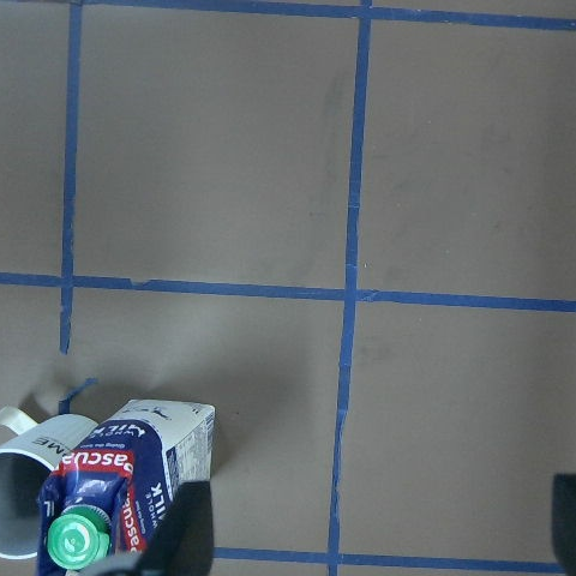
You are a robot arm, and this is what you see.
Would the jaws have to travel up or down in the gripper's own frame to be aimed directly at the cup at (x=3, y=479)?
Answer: down
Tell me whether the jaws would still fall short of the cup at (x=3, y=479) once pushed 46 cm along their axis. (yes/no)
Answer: no
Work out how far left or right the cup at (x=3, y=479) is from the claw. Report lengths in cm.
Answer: 28.0 cm left
